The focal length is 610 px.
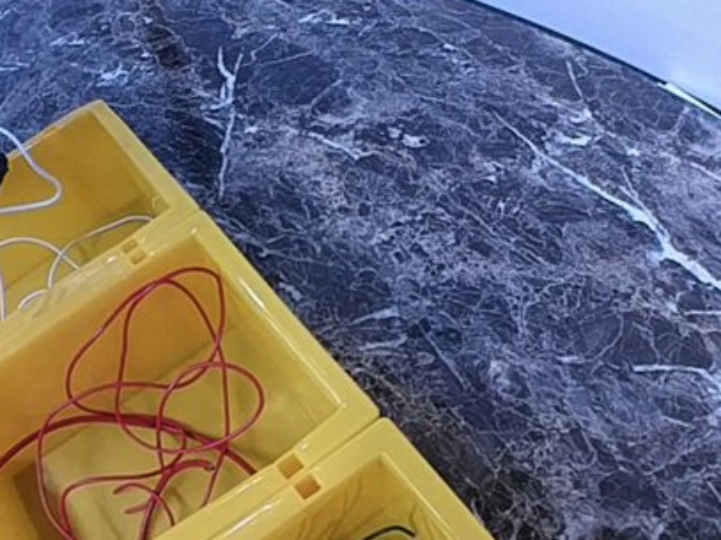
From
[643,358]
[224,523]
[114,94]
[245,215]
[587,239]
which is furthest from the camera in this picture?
[114,94]

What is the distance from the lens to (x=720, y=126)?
1.233ft

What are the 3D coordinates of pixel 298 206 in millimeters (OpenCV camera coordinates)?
(-36, -38, 356)

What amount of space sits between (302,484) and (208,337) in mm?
121

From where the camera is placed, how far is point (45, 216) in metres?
0.321

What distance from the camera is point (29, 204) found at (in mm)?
307

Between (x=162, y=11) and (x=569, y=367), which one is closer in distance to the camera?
(x=569, y=367)

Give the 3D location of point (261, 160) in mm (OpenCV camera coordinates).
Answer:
(-63, -70, 380)

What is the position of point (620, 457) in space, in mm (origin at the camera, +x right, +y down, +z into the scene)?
(122, 85, 255)

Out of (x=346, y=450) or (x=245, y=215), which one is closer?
(x=346, y=450)

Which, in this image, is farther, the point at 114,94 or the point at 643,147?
the point at 114,94

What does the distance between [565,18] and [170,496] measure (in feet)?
1.493

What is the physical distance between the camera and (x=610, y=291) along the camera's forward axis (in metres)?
0.307

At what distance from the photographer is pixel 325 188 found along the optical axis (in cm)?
36.2

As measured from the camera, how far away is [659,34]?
0.411 metres

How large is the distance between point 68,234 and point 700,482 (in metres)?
0.371

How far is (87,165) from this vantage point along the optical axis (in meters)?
0.320

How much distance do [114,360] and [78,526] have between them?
0.083 m

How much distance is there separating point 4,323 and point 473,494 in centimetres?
21.7

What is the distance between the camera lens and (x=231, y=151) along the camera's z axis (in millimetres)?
388

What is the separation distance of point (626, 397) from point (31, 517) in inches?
11.54

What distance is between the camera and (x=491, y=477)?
25.6cm

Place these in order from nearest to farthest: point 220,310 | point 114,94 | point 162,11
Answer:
point 220,310
point 114,94
point 162,11
